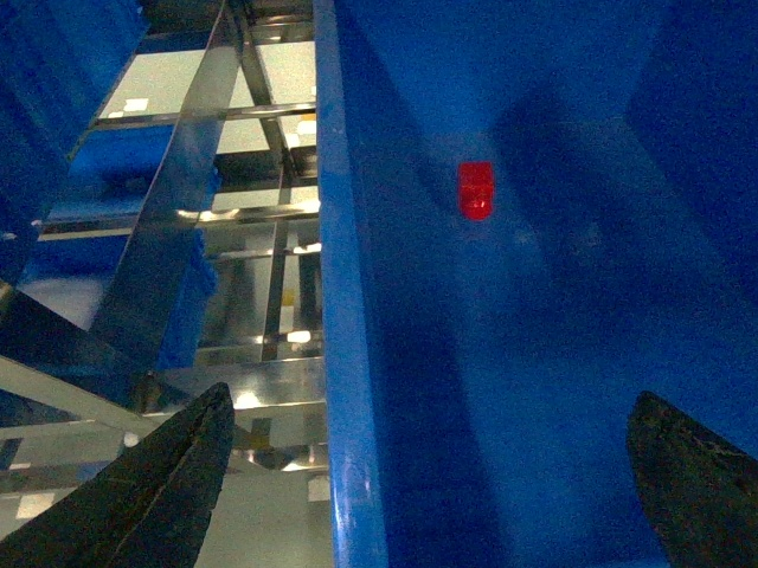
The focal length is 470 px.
> Along the direction of approach, how far does the small glossy red plastic brick at pixel (475, 174) lie ahead of the tips?
Roughly 0.382 metres ahead of the tips.
> What left-right shift would put the TCP in line with the small glossy red plastic brick at pixel (475, 174)?
Best guess: 0.071 metres to the right.
